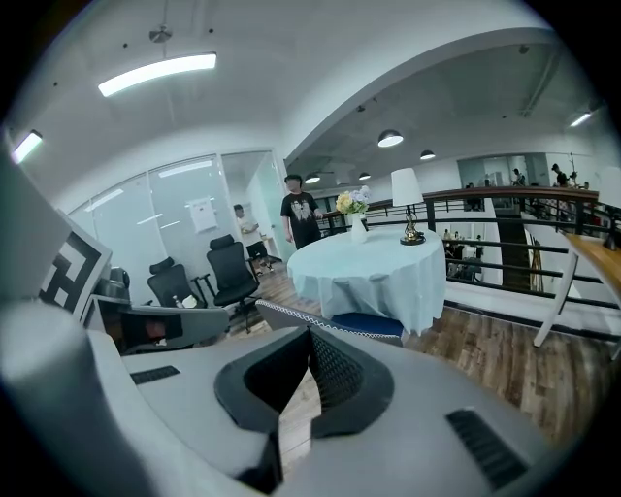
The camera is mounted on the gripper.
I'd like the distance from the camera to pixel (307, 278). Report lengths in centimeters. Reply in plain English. About 68 centimeters.
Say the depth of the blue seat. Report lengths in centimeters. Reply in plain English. It's about 63 centimeters away.
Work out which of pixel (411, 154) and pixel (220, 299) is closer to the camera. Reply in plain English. The nearer one is pixel (220, 299).
